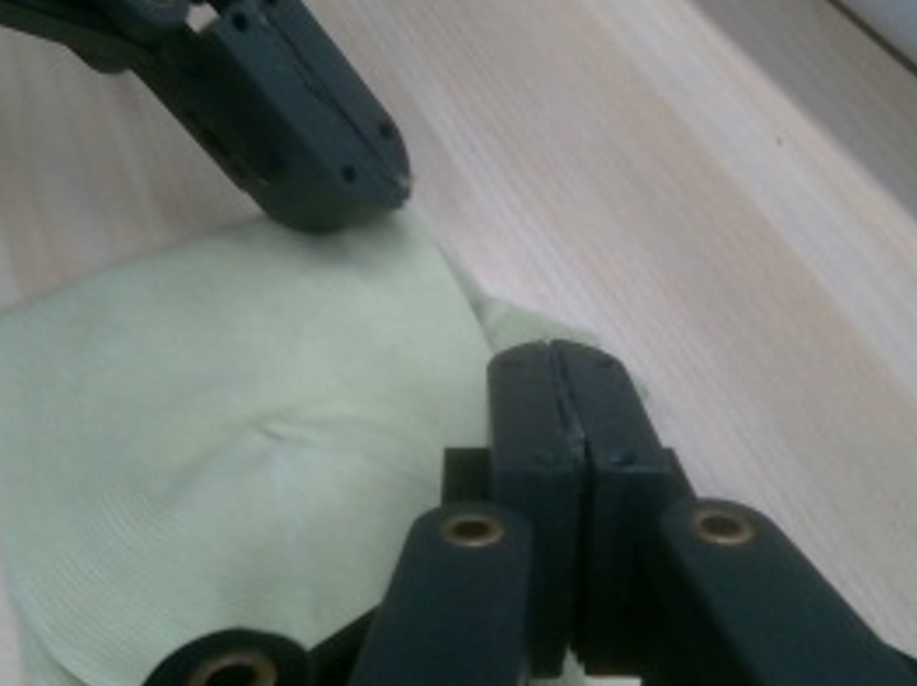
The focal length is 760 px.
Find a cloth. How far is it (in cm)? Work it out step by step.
Location: (236, 393)
Opposite edges: (3, 561), (491, 300)
Size in pixels = √((491 - 3)² + (561 - 300)²) = 553 px
Physical size ≈ 9.4 cm
Distance = focal length · physical size / size in pixels = 760 · 9.4 / 553 = 12.9 cm
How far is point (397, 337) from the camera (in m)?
0.138
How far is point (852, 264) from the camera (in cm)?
15.5
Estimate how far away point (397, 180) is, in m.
0.135
